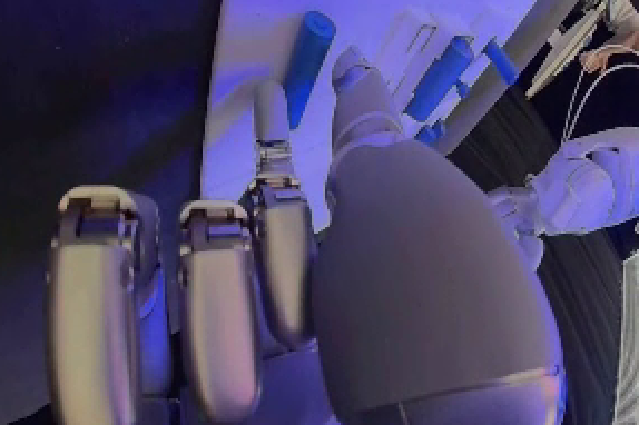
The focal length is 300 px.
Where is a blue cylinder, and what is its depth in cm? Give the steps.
Location: (441, 74)
Opposite edges: (409, 115), (468, 42)
Span in the image = sqrt((468 - 409)**2 + (115 - 42)**2) = 94 px
Actual span ~ 6.4 cm
Distance = focal length * actual span / span in the image = 300 * 6.4 / 94 = 20.4 cm
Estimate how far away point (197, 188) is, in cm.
16.8
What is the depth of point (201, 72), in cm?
11.5
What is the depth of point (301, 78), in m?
0.131
